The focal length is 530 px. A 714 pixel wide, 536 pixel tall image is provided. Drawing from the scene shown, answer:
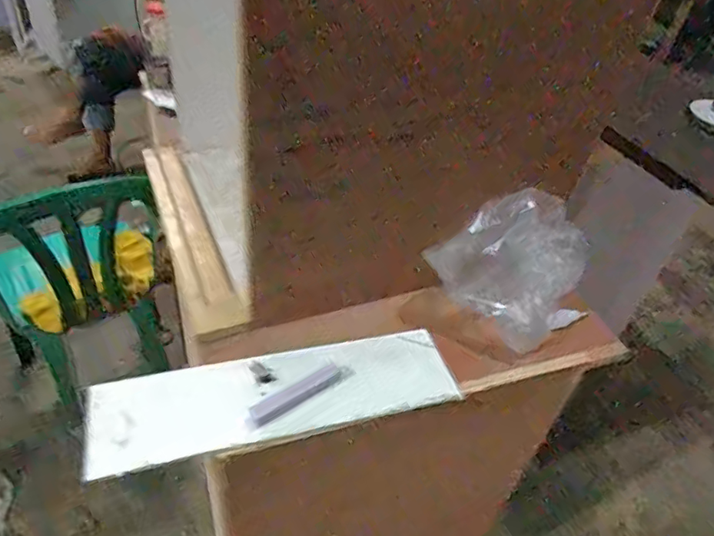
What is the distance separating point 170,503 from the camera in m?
0.577

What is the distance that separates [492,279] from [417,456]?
265mm

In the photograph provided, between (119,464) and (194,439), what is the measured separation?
79 millimetres

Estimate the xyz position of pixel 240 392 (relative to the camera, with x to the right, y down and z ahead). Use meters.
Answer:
(-0.138, 0.149, 0.634)

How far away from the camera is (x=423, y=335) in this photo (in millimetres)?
750

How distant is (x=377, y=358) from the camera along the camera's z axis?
0.689 m

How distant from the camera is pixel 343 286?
2.518 feet

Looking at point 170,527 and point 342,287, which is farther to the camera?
point 342,287

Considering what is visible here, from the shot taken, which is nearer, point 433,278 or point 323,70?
point 323,70

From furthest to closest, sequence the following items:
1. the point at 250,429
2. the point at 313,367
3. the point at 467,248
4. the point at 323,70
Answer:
the point at 467,248, the point at 313,367, the point at 250,429, the point at 323,70

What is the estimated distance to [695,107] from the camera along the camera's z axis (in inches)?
26.28

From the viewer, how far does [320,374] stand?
2.168 feet

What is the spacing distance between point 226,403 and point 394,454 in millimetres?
208

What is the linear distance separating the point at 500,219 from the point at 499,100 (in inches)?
6.39

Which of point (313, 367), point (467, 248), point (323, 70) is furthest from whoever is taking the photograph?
point (467, 248)

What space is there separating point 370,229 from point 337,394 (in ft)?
0.744

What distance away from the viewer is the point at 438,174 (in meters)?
0.697

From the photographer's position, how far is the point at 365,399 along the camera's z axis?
64.6 cm

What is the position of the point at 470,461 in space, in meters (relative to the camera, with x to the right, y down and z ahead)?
(0.138, 0.235, 0.644)

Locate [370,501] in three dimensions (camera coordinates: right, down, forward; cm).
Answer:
(1.5, 27.1, 61.7)

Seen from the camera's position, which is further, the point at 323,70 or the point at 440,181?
the point at 440,181

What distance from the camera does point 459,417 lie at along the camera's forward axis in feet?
2.164

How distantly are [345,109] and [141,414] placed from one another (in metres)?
0.418
